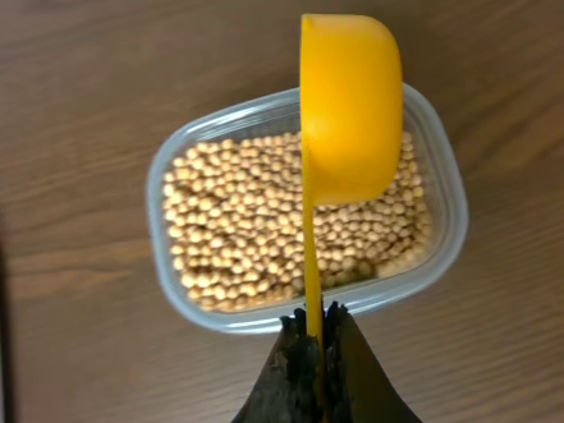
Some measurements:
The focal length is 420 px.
[request] How far back from the lens is the spot at (137, 225)? Tell me briefly.
[reply] 306 mm, roughly.
[request] How far back from the lens is the spot at (454, 357)? Tell me briefly.
[reply] 252 mm, roughly.
[request] How far back from the lens is the spot at (218, 414)? Tell me briefly.
[reply] 273 mm, roughly.
